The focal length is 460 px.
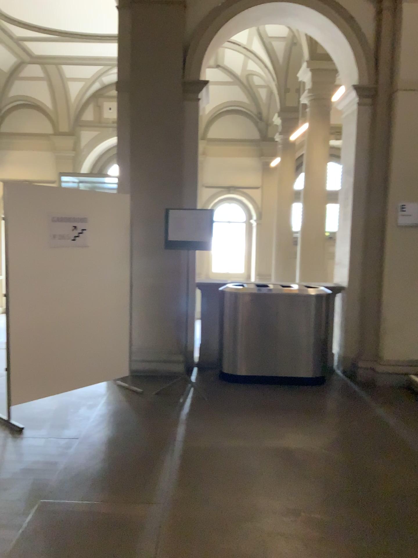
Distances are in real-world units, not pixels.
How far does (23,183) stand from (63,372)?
1666 millimetres

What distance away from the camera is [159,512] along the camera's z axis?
261 centimetres

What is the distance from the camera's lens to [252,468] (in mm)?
3109

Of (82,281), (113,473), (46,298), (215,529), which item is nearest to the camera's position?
(215,529)

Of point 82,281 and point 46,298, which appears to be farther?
point 82,281

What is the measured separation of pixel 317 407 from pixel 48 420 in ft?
7.74

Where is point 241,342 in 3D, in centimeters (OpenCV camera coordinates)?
(33, 68, 487)

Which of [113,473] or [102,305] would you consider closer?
[113,473]

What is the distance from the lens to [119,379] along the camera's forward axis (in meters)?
4.73

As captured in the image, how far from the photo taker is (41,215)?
12.7 ft

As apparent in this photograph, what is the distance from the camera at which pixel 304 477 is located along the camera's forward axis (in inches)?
119

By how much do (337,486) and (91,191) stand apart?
312cm

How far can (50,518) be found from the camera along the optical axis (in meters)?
2.52

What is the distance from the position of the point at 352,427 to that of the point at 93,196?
3.02m

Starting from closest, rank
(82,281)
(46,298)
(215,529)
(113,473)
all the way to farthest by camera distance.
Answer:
(215,529)
(113,473)
(46,298)
(82,281)

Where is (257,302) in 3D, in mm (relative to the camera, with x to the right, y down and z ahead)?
(492, 268, 4863)

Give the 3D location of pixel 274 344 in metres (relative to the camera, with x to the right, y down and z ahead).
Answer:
(0.68, 0.71, 4.90)

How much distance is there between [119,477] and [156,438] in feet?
1.97

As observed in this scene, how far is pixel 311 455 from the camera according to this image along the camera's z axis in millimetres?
3312

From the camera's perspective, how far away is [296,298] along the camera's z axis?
4875 millimetres

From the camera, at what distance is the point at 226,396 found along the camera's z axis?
448 centimetres

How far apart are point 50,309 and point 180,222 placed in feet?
4.78
